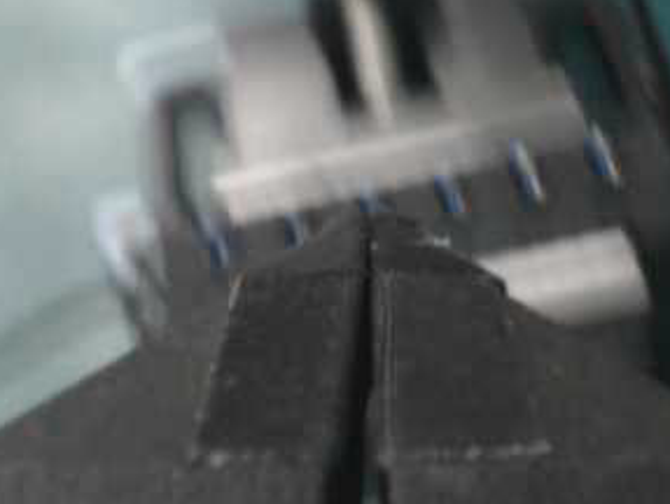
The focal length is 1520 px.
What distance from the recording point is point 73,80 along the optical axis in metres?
0.516

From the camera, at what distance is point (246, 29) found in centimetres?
46.6

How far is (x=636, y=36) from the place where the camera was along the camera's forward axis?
1.574ft

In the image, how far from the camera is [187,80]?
50.4 cm

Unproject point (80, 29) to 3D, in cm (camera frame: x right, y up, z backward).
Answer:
(-8.9, 7.8, -53.1)

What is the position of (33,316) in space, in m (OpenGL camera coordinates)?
(-0.089, -0.019, -0.453)

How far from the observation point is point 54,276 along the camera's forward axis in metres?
0.462

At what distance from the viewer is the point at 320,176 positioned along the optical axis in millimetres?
402

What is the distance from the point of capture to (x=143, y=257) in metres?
0.387

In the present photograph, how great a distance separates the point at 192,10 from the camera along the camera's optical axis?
52.9cm

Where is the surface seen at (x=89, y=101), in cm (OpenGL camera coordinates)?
(-8.2, 5.0, -50.8)

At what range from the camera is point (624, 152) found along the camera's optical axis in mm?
394
